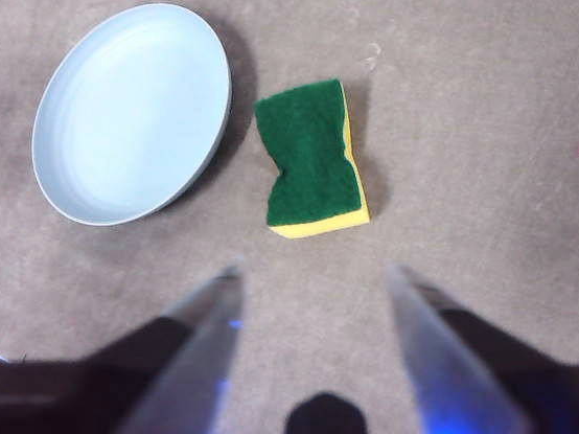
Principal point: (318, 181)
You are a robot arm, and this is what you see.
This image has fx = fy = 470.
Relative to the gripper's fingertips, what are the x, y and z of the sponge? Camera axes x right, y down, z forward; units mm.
(-2, -15, 176)

